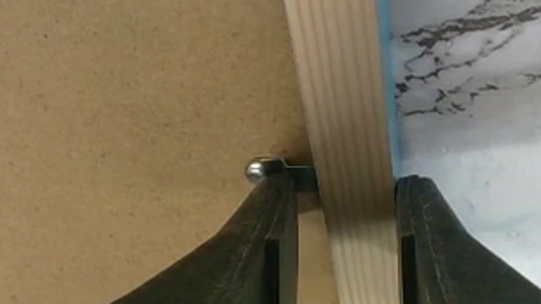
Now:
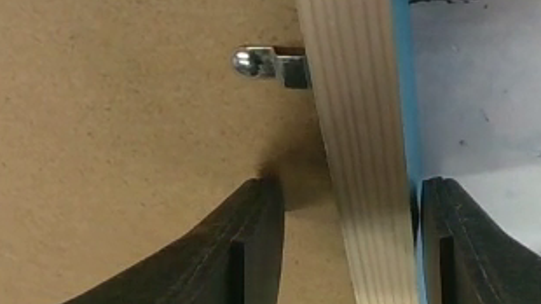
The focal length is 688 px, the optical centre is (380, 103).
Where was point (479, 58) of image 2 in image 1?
[464, 157]
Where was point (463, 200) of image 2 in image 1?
on the gripper
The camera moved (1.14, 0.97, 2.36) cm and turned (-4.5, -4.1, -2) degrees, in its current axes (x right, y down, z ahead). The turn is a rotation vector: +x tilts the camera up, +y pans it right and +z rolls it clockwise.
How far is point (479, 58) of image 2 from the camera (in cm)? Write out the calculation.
Same point in image 1: (464, 157)
Lens distortion: small
Without the rotation = (464, 157) rotated by (4.5, 4.1, 2) degrees = (513, 107)
Shift in y = 107 - 58 = 49 px
Pixels from centre = 107 - 103 = 4 px
Depth = (focal length * move down - pixels from centre * move ahead) / shift = (688 * 0.97 - 4 * 2.36) / 49 = (667.36 - 9.44) / 49 = 657.92 / 49 = 13.4 cm
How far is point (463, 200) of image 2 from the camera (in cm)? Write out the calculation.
Same point in image 1: it moves with the camera, so can't triangulate
Estimated depth: about 12.5 cm
